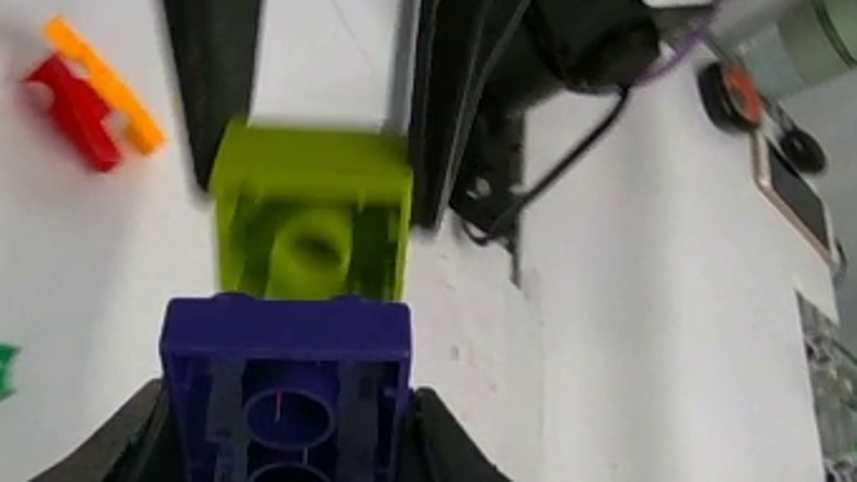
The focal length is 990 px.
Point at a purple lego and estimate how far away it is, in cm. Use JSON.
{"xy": [288, 392], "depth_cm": 13.1}
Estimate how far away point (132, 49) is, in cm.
43.1
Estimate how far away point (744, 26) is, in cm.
101.5
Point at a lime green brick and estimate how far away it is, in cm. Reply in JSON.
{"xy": [316, 203], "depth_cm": 15.5}
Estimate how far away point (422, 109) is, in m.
0.152
